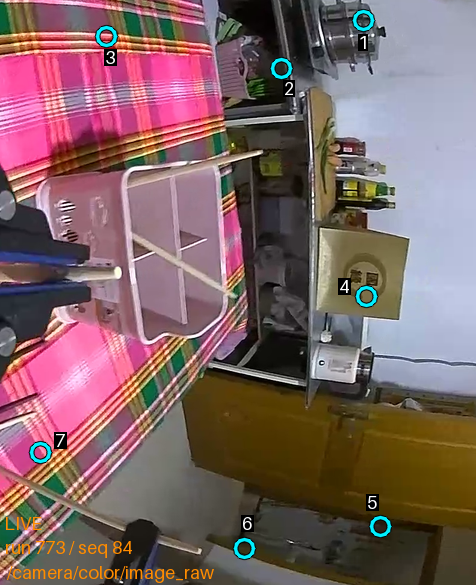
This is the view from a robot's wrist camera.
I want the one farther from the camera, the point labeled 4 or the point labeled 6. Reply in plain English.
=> In this photo, of the point labeled 4 and the point labeled 6, the more distant one is the point labeled 6.
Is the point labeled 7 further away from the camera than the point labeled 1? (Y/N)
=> N.
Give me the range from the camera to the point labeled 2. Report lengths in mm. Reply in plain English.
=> From where the picture was taken, the point labeled 2 is about 1058 mm away.
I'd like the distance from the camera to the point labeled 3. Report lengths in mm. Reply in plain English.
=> The point labeled 3 has a depth from the camera of 324 mm.
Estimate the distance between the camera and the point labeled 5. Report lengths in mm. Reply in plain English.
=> The distance between the lens and the point labeled 5 is 2862 mm.
